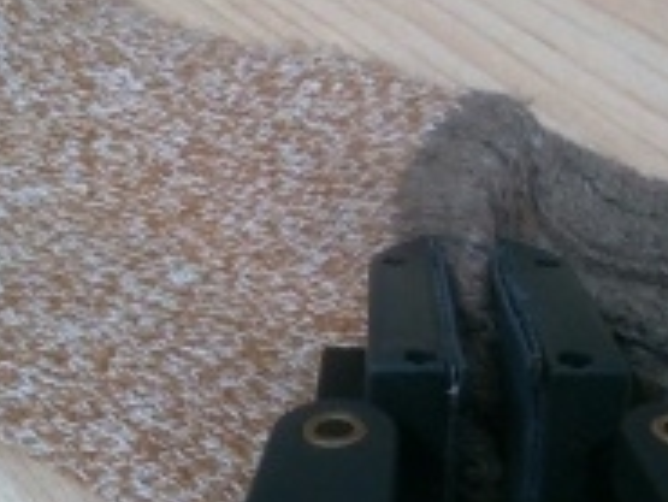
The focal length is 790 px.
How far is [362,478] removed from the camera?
63mm

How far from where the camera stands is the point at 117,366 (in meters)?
0.102

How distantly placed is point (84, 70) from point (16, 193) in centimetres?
3.6

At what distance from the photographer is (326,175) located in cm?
12.5

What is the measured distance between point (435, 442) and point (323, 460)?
0.014 metres

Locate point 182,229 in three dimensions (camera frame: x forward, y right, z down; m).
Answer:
(0.121, -0.023, -0.003)

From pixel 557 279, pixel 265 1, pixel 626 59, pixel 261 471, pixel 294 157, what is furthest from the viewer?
pixel 265 1

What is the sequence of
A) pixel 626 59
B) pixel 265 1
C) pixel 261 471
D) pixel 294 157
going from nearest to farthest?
pixel 261 471 < pixel 294 157 < pixel 626 59 < pixel 265 1

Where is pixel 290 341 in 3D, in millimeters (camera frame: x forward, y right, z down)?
(102, -5, 12)

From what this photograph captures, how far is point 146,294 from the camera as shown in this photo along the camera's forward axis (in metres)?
0.111

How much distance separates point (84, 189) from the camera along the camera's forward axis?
5.20 inches

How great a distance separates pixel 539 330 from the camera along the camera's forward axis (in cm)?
7.9

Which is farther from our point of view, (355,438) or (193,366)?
(193,366)

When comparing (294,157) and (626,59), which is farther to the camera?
(626,59)

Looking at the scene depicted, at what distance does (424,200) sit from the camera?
0.112m

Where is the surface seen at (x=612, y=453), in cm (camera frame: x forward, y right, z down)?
(7.0, 2.6, 1.9)

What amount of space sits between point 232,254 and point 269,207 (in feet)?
0.035

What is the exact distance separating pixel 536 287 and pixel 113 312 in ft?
0.186

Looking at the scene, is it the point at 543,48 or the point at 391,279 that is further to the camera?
the point at 543,48

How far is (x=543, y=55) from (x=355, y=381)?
95 millimetres

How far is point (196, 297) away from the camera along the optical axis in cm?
11.0

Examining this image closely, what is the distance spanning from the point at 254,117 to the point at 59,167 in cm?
3.4

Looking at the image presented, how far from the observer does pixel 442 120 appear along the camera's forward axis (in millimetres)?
128
